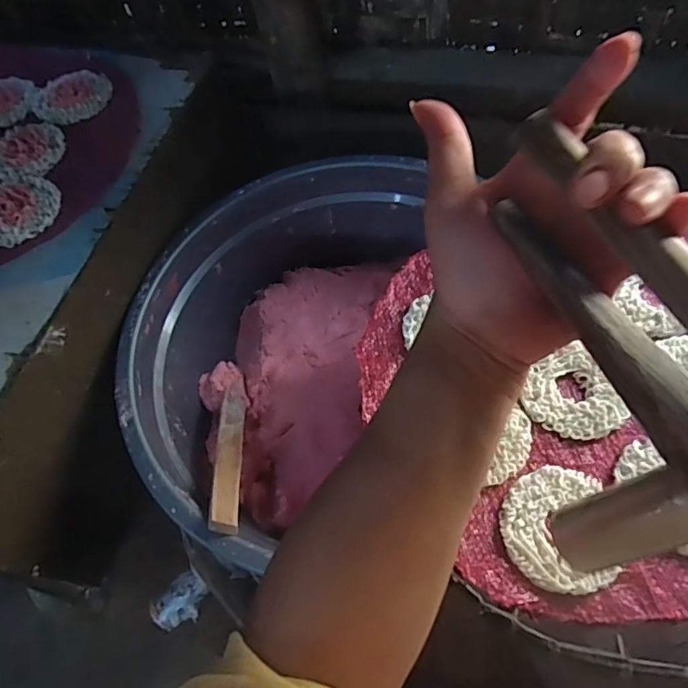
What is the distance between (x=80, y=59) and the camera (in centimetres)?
57.7

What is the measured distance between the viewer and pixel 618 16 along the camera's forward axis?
0.59m

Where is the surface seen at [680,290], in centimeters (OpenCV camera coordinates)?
(12.4, -2.0, 19.1)

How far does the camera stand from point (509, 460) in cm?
37.1

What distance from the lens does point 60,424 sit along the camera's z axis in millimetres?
433

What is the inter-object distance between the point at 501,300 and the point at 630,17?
56.8cm

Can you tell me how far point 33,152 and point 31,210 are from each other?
3.02 inches

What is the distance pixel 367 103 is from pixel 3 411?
51.6 cm

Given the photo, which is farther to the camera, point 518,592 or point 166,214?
point 166,214

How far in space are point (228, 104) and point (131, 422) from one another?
0.38 m

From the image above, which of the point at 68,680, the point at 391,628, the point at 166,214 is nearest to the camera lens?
the point at 391,628

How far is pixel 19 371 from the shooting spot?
0.38 m

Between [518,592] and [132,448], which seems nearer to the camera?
[518,592]

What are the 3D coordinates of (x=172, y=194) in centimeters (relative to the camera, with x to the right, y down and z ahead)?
(-17.0, -14.7, 51.1)

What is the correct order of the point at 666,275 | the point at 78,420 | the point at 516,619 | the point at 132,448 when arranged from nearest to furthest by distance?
1. the point at 666,275
2. the point at 516,619
3. the point at 132,448
4. the point at 78,420

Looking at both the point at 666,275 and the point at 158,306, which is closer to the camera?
the point at 666,275

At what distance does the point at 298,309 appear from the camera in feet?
1.96

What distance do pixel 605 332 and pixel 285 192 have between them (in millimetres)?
422

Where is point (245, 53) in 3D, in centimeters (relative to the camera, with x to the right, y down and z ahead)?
(-13.0, -38.5, 68.7)

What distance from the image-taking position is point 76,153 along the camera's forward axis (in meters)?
0.51

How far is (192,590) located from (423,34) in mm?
708

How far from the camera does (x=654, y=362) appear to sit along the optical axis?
217mm

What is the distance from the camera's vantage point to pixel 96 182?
19.32 inches
